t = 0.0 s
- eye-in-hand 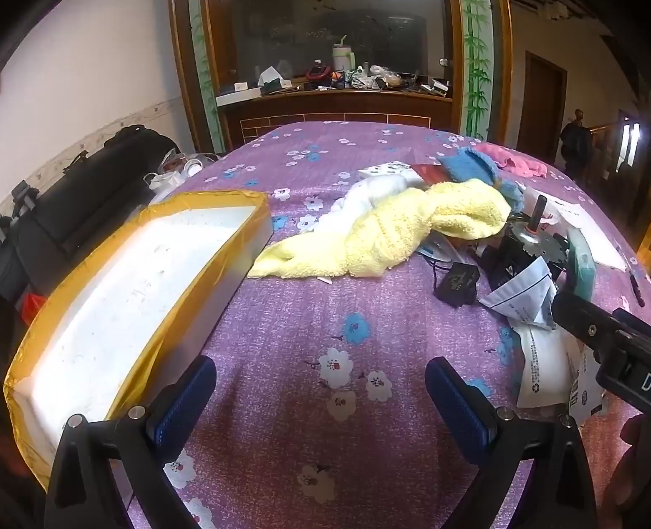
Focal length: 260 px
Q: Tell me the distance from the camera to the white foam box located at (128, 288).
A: 20.1 centimeters
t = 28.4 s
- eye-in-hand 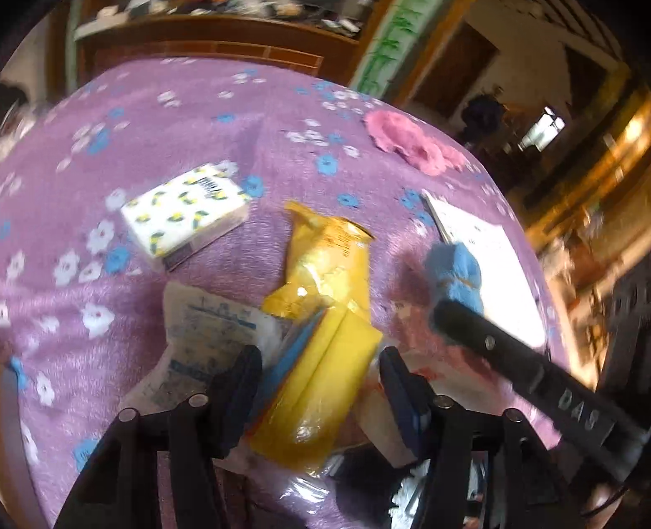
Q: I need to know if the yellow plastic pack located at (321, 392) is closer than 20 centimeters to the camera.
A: yes
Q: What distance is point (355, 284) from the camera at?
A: 15.2 centimeters
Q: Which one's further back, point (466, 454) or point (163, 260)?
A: point (163, 260)
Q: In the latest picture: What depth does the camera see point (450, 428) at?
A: 5.8 centimeters
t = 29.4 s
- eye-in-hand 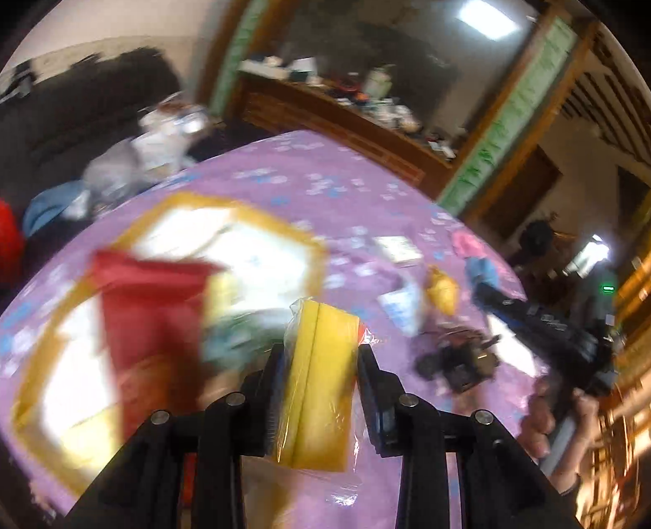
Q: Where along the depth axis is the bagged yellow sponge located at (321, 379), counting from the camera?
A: 10.1 centimeters
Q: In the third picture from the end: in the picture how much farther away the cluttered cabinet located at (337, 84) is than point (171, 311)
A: 88.5 centimeters
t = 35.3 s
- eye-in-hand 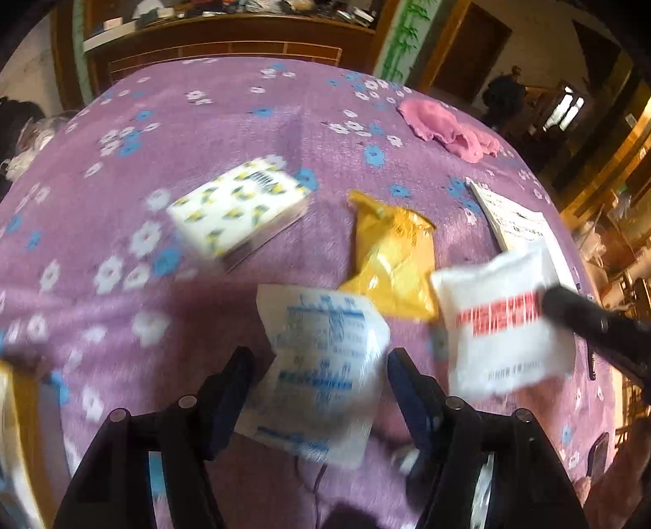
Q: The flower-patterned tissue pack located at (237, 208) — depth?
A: 13.5 centimeters
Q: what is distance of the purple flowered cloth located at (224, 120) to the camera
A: 22.1 centimeters
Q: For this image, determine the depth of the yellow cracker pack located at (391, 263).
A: 13.7 centimeters
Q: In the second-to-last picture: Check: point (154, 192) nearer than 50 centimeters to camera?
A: yes
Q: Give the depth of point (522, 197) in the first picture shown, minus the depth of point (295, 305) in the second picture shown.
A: 3.1 centimeters
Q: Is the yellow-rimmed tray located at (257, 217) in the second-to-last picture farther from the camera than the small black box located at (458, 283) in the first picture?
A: yes
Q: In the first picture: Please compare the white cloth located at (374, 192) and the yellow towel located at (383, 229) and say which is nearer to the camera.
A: the yellow towel
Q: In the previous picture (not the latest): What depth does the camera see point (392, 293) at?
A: 34.7 centimeters
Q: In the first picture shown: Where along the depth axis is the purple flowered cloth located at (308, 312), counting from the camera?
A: 17.7 centimeters
